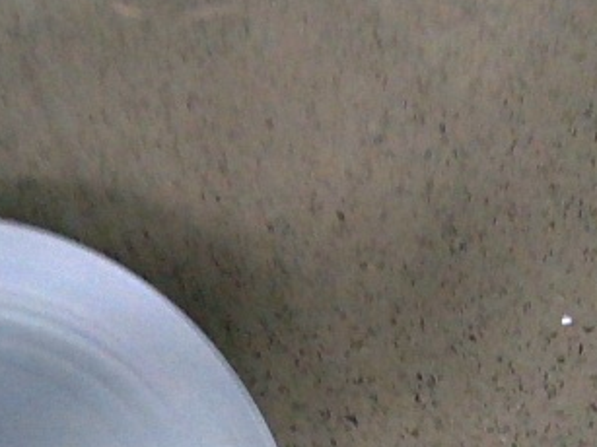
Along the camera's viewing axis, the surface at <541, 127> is 0.280 metres out.
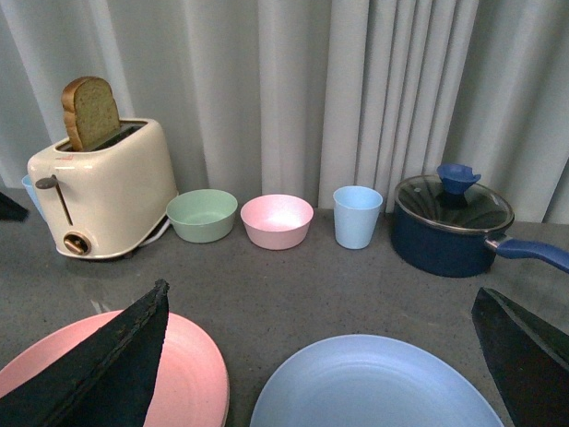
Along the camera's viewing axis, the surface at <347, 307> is 0.469 metres out.
